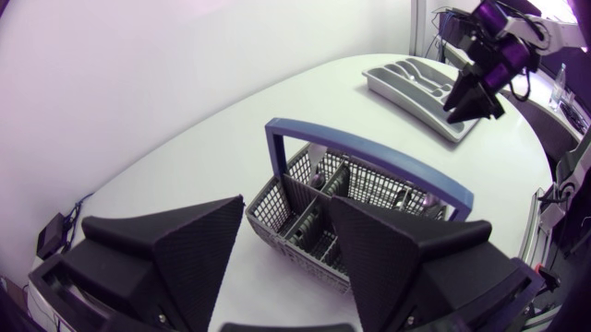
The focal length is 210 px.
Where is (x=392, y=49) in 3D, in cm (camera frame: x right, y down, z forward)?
(63.7, -60.9, 103.6)

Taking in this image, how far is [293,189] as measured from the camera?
0.286 m

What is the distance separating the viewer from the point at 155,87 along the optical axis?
51.1 cm

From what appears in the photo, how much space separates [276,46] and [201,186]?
1.720 ft

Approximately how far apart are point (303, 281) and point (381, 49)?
3.804 feet

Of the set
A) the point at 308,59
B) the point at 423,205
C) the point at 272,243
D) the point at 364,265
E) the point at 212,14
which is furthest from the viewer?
the point at 308,59

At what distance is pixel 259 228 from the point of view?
0.796 ft

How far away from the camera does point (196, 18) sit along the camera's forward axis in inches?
18.67

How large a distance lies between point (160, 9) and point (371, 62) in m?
0.788

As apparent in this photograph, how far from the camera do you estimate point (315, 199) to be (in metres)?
0.252

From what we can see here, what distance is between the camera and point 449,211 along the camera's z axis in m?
0.287

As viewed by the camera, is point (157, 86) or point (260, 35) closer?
point (157, 86)

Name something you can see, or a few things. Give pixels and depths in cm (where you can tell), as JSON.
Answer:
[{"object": "blue hoop handle", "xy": [369, 149]}, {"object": "white table", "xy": [186, 138], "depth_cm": 59.5}, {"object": "cutlery basket", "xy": [319, 197], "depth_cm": 25.3}]

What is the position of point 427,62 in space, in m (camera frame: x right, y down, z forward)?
(0.630, -0.398, 0.726)

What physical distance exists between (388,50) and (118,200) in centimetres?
142.2

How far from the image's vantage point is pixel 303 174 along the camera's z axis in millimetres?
325

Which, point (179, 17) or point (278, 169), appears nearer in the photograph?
point (278, 169)

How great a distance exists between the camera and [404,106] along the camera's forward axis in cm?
50.0
